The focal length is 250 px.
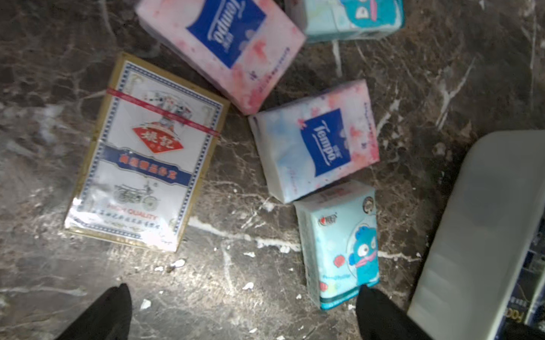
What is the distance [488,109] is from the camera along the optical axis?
10.19 inches

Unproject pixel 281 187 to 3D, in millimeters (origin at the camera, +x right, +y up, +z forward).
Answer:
(4, -9, 151)

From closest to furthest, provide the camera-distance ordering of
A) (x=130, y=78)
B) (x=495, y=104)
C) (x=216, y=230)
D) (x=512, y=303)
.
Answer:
(x=130, y=78)
(x=216, y=230)
(x=512, y=303)
(x=495, y=104)

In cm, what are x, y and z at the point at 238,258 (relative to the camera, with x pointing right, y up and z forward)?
(-2.5, -5.7, 17.9)

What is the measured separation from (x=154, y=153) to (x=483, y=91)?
0.953ft

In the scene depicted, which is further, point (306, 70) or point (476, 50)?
point (476, 50)

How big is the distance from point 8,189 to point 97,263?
0.058 metres

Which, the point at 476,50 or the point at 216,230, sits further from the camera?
the point at 476,50

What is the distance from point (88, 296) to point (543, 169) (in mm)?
310

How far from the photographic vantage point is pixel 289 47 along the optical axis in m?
0.136

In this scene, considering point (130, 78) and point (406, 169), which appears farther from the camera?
point (406, 169)

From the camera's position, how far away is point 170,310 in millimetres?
165

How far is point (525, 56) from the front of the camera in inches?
10.52

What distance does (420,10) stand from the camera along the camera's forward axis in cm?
20.5

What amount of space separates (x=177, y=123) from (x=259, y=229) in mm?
91

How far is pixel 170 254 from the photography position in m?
0.159

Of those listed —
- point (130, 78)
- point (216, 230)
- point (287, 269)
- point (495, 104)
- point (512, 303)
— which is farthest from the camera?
point (495, 104)

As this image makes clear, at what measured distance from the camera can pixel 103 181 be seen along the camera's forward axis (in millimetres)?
120

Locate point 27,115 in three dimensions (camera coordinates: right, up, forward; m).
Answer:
(-0.125, 0.026, 0.116)

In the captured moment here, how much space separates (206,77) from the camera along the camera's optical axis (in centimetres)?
13.5

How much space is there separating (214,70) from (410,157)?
18.3 centimetres

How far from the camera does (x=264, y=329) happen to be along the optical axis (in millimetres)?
198

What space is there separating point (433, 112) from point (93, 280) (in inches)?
11.04
